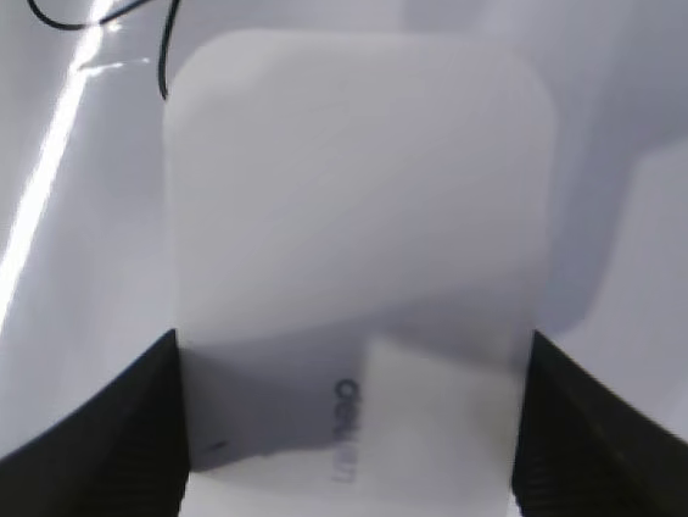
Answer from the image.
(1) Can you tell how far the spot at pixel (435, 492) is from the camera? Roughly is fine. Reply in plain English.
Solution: 11 cm, roughly.
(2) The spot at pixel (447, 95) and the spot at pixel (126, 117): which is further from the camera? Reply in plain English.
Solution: The spot at pixel (126, 117), by depth.
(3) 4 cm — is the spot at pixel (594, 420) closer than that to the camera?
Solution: No.
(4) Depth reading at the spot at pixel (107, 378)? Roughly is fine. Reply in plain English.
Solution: Around 24 cm.
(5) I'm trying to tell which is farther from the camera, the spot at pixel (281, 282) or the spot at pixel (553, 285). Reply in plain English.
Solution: My answer is the spot at pixel (553, 285).
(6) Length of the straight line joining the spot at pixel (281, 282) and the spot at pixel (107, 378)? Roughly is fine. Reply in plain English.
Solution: Straight line: 17 cm.
